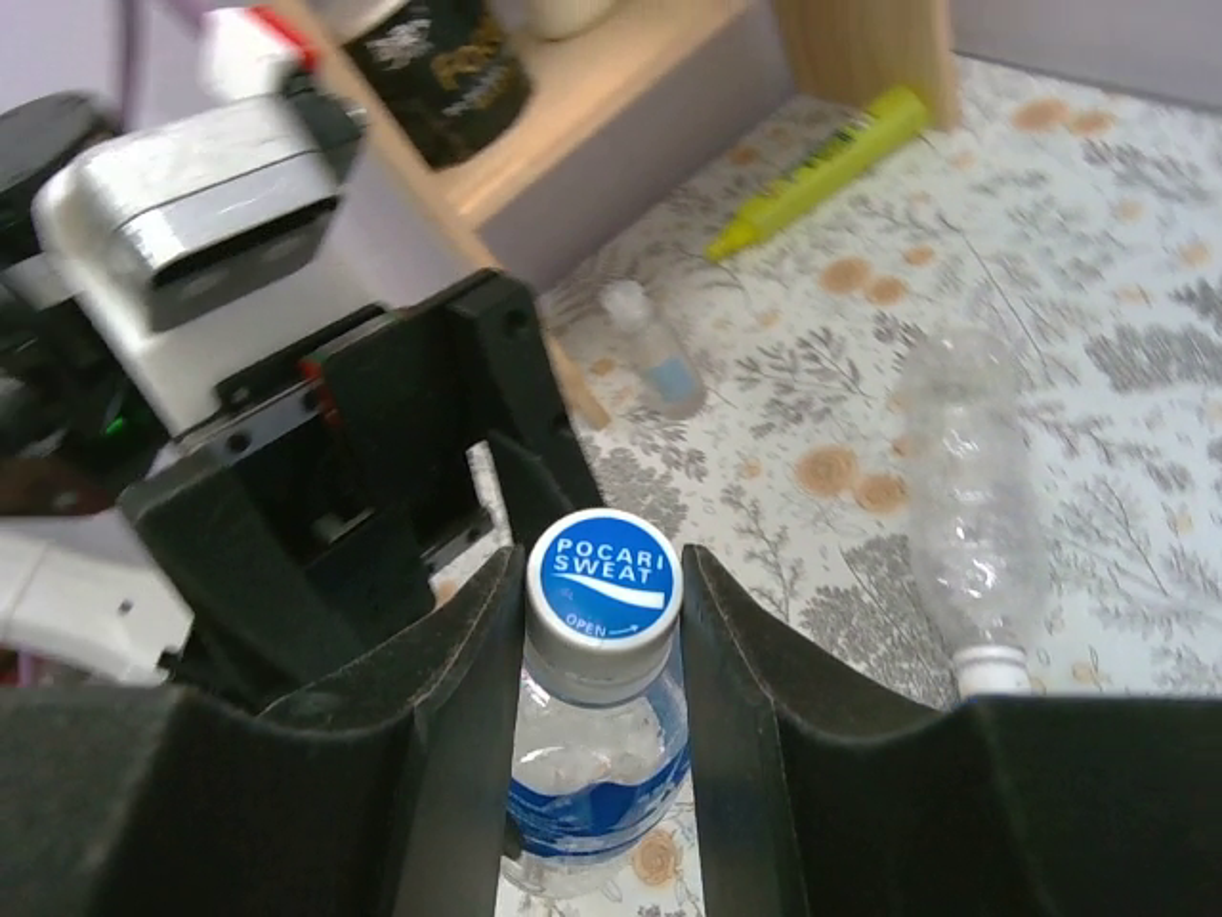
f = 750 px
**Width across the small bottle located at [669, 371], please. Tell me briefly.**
I'd say 3.4 centimetres.

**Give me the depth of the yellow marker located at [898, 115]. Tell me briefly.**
Maybe 61.6 centimetres.

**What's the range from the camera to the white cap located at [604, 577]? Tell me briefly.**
I'd say 13.5 centimetres.

